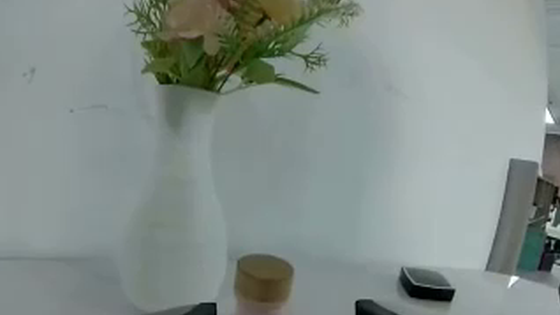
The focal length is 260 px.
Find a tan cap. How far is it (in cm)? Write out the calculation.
Pixel: (265, 277)
Endpoints: (237, 274), (291, 282)
Size in pixels = √((291 − 237)² + (282 − 274)²) = 55 px
True size ≈ 2.6 cm
Distance = focal length × true size / size in pixels = 260 × 2.6 / 55 = 12.3 cm
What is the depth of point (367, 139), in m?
0.472
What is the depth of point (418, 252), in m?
0.631
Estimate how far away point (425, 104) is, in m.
0.552
